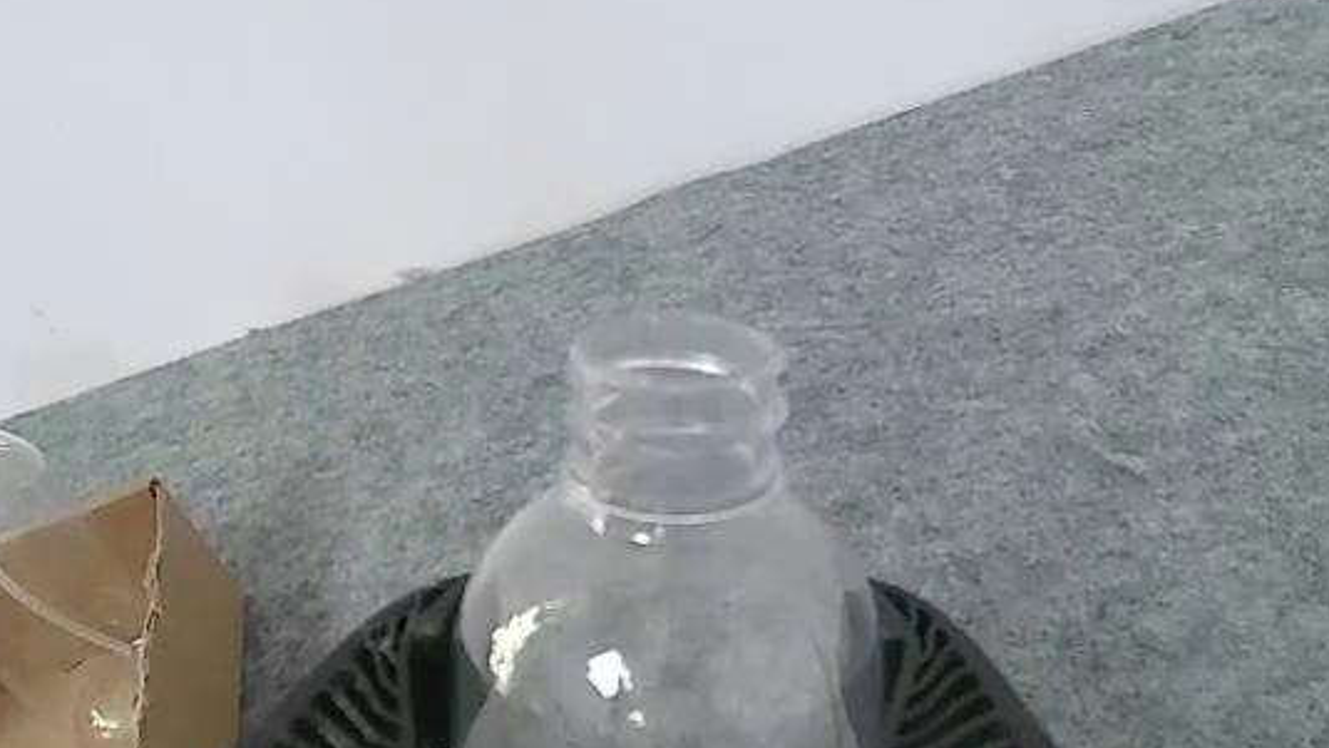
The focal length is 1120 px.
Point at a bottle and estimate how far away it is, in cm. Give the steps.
Location: (669, 654)
Endpoints: (458, 644), (878, 644)
Size in the image = 878 − 458 = 420 px
Physical size ≈ 4.4 cm
Distance = focal length × physical size ÷ size in the image = 1120 × 4.4 ÷ 420 = 11.7 cm
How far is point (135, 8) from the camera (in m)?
0.384
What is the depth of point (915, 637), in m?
0.117
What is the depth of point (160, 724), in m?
0.264
